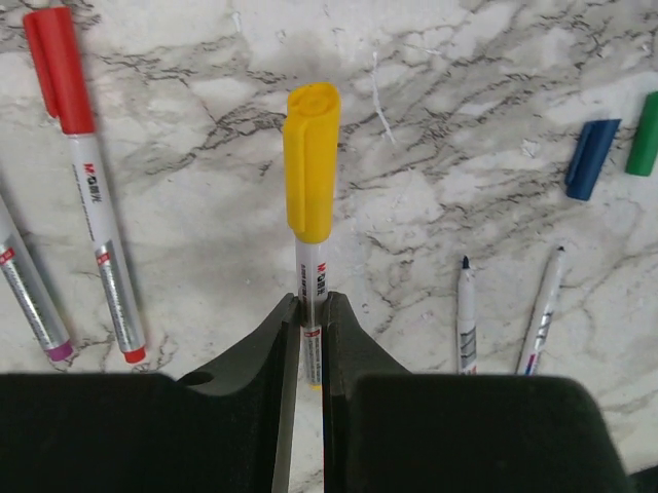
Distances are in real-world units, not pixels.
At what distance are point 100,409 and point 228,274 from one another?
158 mm

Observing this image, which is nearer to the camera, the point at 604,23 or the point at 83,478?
the point at 83,478

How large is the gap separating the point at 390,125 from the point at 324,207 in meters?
0.09

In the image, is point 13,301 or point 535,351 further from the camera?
point 535,351

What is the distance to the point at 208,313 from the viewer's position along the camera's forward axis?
0.19 m

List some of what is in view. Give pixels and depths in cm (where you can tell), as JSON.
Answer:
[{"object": "green cap", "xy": [645, 135]}, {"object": "blue cap", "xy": [593, 156], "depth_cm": 19.9}, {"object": "yellow cap", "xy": [311, 165], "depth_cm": 9.3}, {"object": "red-capped pen", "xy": [90, 196], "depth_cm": 15.3}, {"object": "purple-ended pen", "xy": [30, 293], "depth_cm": 16.2}]

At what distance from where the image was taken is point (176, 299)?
18.5 cm

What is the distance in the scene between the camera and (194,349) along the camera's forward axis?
0.20m

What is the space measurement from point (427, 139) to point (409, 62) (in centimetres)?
3.4

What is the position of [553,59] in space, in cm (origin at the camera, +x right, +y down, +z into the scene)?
(10.3, -9.0, 18.6)

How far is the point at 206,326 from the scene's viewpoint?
0.19 m

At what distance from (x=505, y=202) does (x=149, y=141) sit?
170 millimetres

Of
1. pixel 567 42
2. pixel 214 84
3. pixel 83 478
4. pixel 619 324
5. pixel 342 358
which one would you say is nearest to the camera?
pixel 83 478

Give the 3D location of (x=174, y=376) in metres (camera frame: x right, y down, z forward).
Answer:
(-0.079, 0.062, 0.199)

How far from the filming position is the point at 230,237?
0.595 ft

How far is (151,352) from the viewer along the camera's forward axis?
19.2cm

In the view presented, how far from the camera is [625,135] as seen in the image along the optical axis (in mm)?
209

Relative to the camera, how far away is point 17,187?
0.510ft
